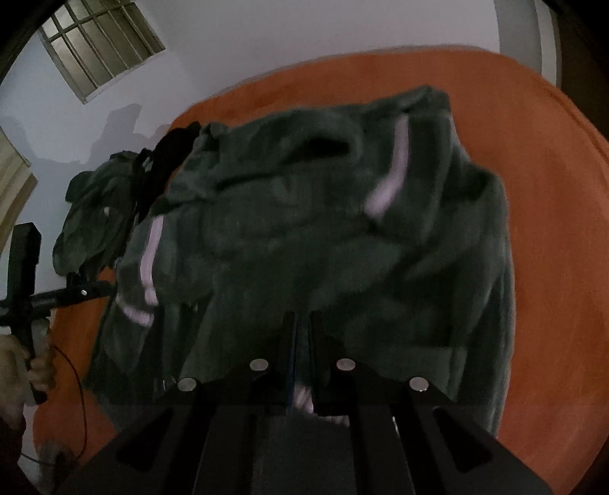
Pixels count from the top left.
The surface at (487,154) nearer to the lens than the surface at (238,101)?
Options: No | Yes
Yes
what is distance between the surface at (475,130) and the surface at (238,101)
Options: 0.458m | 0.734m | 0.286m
0.734m
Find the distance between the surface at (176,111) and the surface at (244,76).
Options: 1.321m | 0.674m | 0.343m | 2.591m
0.343m
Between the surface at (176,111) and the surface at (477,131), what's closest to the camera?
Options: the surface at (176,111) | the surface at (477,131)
the surface at (477,131)
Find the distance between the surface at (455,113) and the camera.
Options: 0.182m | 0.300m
0.300m
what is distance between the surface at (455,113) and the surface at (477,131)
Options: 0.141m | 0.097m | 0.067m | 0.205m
0.067m
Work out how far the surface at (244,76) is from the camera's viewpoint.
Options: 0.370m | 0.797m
0.797m
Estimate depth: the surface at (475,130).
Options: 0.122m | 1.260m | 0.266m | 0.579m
0.266m
